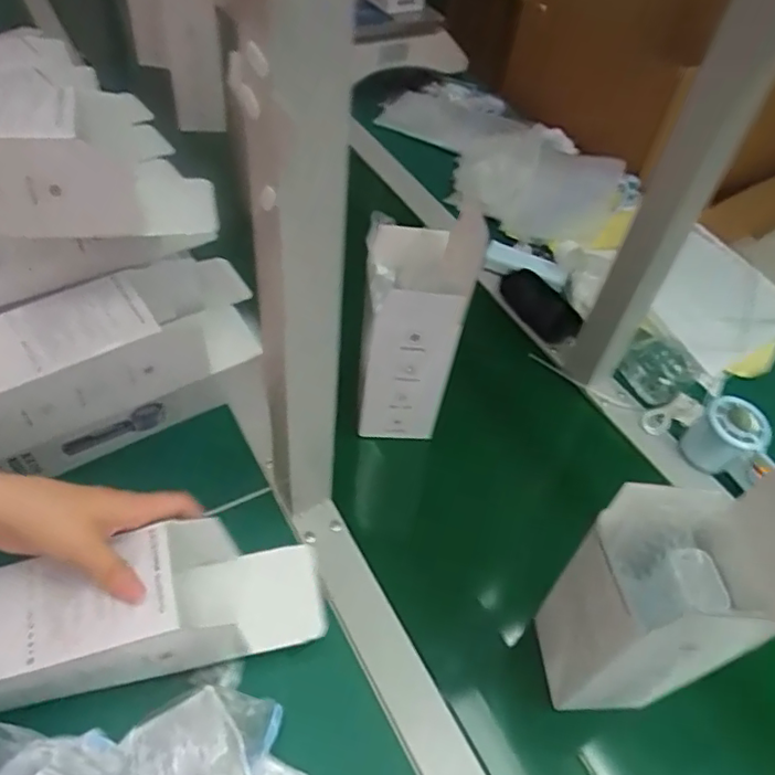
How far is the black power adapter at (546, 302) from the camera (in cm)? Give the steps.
Opposite edges: (508, 272), (573, 338)
Real size ≈ 11.1 cm
Apparent size = √((573 − 508)² + (338 − 272)²) = 93 px
Focal length ≈ 620 px
Distance from the camera = focal length × real size / apparent size = 620 × 11.1 / 93 = 74.0 cm
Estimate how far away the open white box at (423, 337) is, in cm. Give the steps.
Opposite edges: (424, 227), (414, 439)
Real size ≈ 19.5 cm
Apparent size = √((424 − 414)² + (439 − 227)²) = 212 px
Distance from the camera = focal length × real size / apparent size = 620 × 19.5 / 212 = 57.0 cm
